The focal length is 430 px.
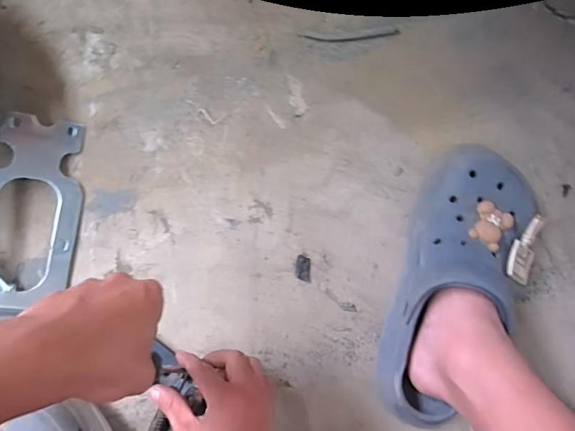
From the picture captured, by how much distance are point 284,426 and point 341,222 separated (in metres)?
0.218

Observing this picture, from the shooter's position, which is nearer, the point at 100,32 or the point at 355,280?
the point at 355,280

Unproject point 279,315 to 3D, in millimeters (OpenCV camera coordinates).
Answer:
(-8, 105, 454)

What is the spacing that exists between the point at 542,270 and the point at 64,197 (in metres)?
0.515

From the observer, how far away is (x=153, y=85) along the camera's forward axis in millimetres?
495

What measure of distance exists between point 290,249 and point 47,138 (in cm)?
29.7

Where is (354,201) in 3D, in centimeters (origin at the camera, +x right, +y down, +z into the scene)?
(7.3, -1.5, 46.3)

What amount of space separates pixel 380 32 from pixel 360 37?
23 mm

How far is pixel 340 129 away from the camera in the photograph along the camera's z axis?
47.5 centimetres

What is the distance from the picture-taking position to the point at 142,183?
0.482 meters

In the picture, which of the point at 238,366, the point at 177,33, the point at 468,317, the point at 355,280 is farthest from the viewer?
the point at 177,33

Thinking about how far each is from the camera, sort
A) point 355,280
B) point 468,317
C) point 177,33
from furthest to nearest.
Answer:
point 177,33
point 355,280
point 468,317

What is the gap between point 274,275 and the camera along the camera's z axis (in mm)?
460

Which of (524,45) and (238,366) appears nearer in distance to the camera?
(238,366)

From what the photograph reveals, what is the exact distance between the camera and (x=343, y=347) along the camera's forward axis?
446 mm

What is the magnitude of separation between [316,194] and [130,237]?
0.209m

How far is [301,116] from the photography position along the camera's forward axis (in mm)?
477

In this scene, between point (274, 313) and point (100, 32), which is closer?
point (274, 313)

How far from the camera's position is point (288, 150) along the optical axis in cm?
47.6

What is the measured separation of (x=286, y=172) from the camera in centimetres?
47.3

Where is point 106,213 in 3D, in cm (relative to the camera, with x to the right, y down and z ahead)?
(-20.1, -0.2, 48.1)

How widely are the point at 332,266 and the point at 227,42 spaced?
282mm

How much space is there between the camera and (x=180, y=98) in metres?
0.489
